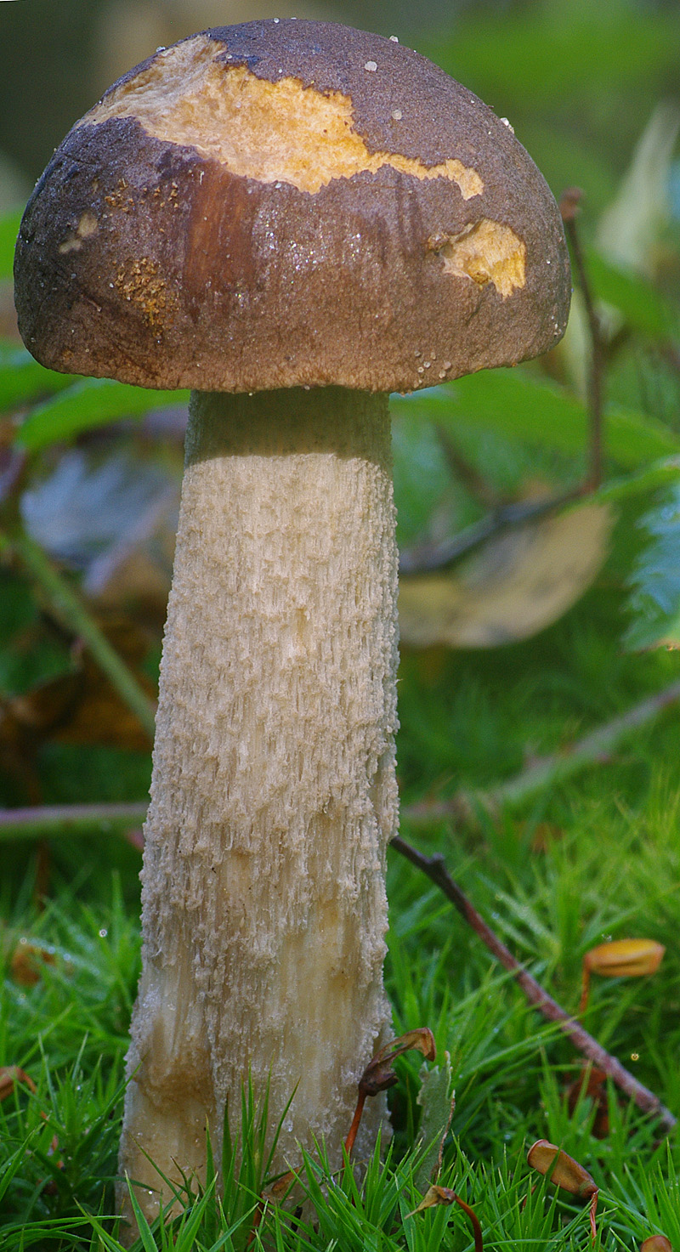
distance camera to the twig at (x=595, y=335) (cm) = 22.0
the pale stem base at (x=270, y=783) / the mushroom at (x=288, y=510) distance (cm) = 3.0
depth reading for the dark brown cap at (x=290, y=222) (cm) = 14.2
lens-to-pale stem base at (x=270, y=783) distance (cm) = 16.2
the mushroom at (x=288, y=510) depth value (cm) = 15.9
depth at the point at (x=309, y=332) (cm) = 14.2
